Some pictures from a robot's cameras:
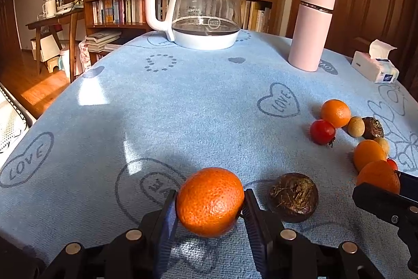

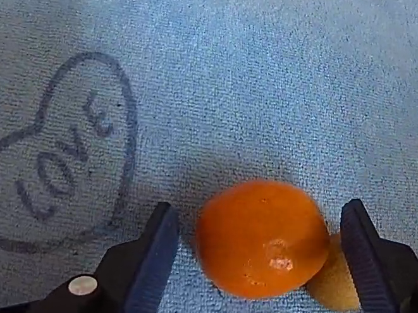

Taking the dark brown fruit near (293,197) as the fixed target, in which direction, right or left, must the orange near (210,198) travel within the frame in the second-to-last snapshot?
right

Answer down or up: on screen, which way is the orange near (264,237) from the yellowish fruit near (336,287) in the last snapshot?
up

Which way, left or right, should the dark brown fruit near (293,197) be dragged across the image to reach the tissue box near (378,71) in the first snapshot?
right

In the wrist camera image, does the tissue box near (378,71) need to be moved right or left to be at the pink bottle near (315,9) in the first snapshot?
left

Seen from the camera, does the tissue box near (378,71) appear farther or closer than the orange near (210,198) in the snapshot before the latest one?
farther

